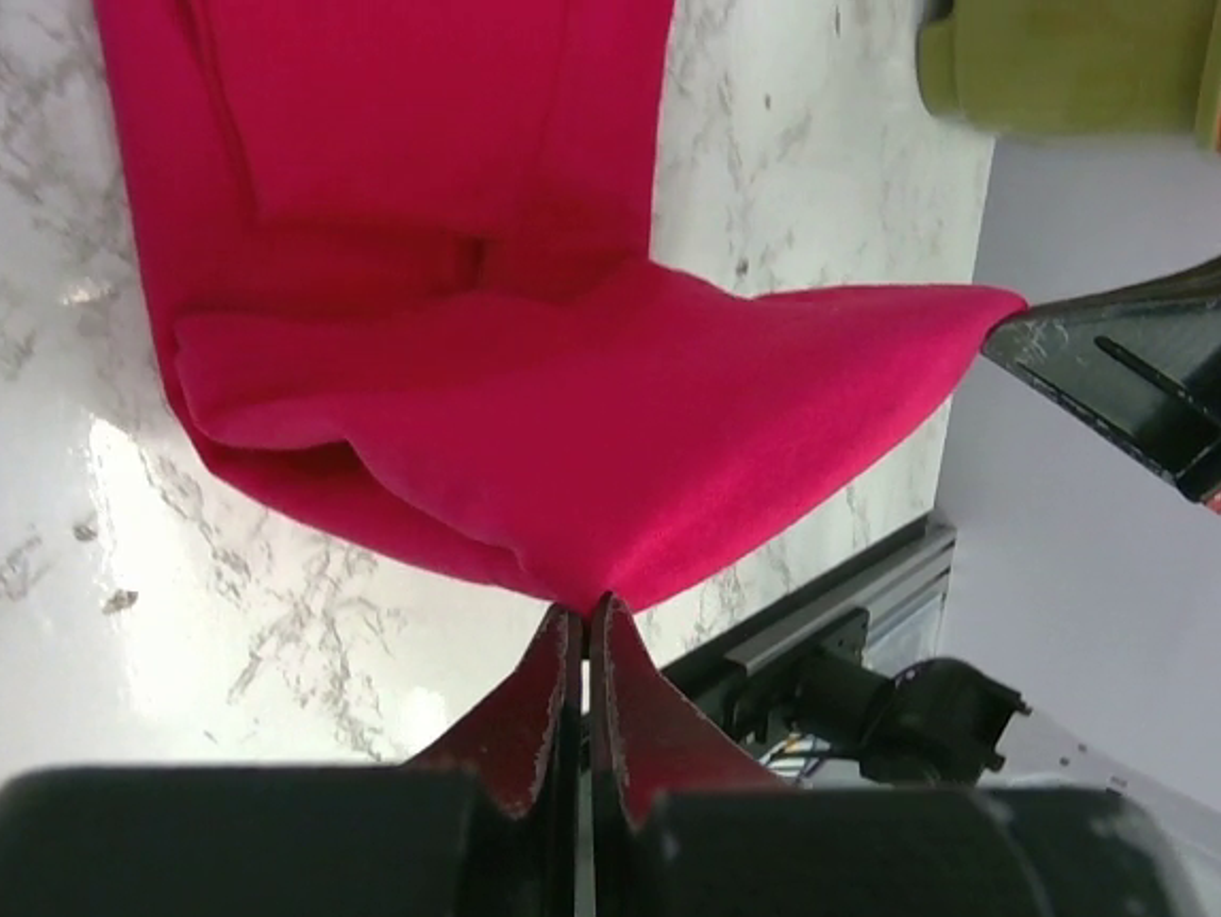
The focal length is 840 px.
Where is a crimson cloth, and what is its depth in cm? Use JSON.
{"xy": [424, 337], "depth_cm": 28.4}
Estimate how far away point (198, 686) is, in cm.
28.2
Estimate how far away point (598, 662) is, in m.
0.109
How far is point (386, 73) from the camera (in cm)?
26.9
